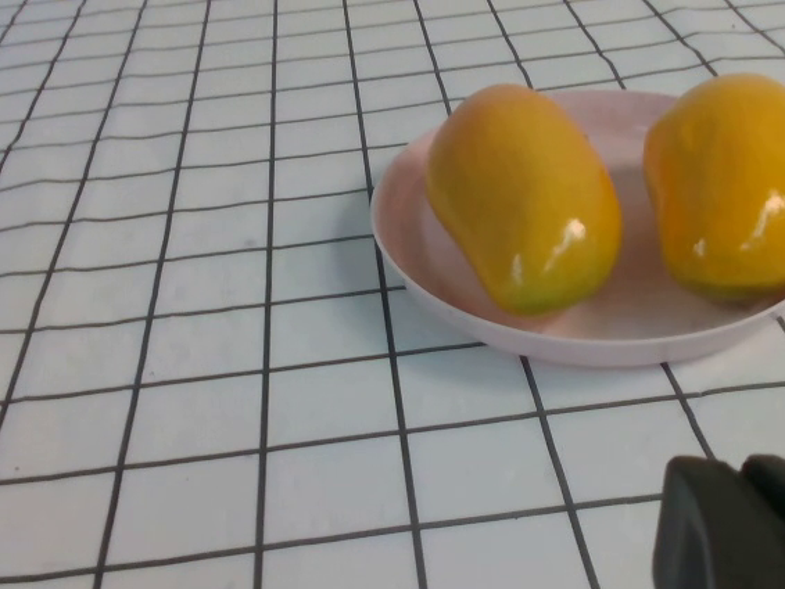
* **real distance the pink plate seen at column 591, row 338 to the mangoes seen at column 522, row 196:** 6cm.
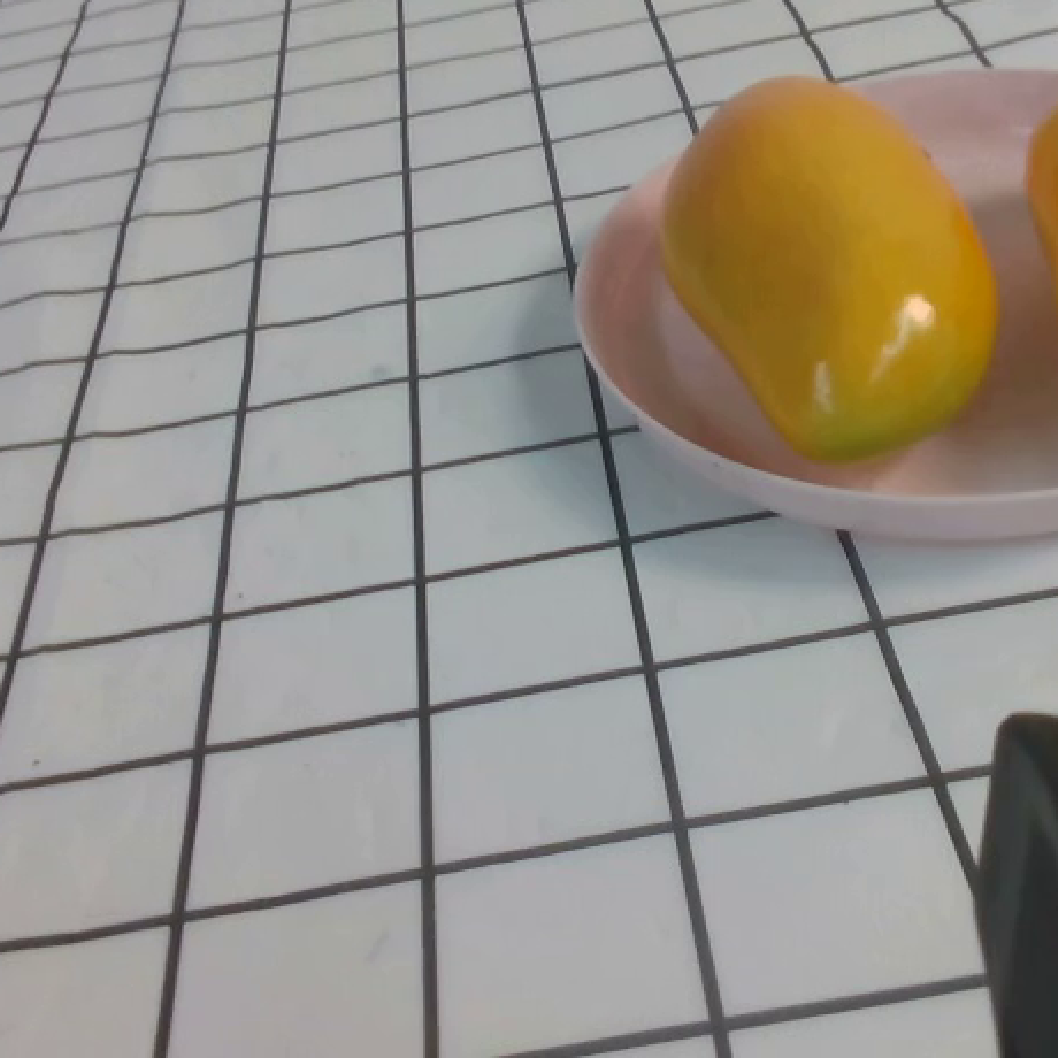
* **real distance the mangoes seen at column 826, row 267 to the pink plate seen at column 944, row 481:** 5cm.
